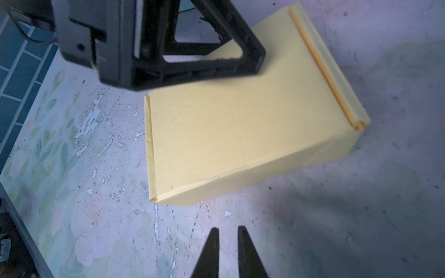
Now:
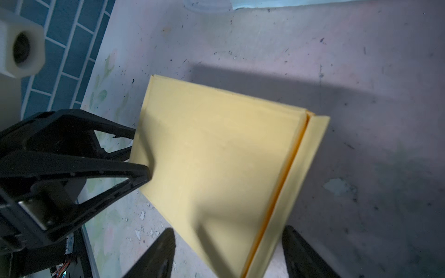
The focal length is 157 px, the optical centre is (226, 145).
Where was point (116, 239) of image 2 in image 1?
[66, 212]
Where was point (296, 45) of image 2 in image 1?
[189, 27]
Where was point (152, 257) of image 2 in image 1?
on the gripper
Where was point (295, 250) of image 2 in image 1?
on the gripper
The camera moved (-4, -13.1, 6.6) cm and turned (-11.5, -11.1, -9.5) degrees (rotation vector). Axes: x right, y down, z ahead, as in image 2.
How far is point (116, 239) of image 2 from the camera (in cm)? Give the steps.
Match in image 1: (66, 212)
Lens distortion: small, but non-square pixels can throw off triangulation
Depth by eye ≈ 24.2 cm
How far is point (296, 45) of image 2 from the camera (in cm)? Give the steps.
Match in image 1: (189, 27)
Lens distortion: small, but non-square pixels can throw off triangulation
Depth by eye ≈ 12.9 cm
